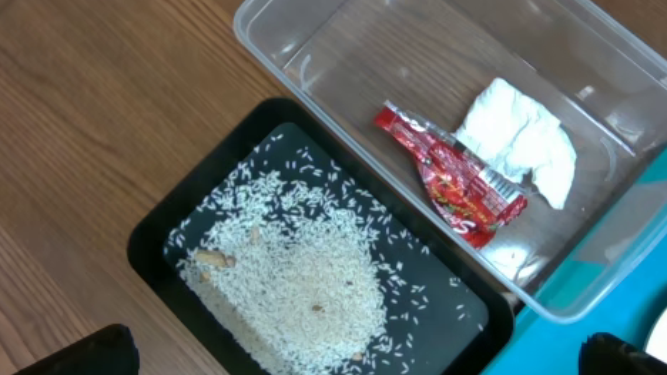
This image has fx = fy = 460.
Align with the black tray near (161, 235): left or right? Answer in a sentence. I'm going with left.
left or right of the gripper, the napkin near (519, 141)? Tell me briefly. Going by the photo, right.
Robot, how far forward along the gripper's axis is the napkin near (519, 141) from your fingertips? Answer in a sentence. That'd be 27.7 cm.
How far in front of the end effector tip, along its axis, is the black tray near (161, 235)? Tell me briefly. 27.6 cm ahead.
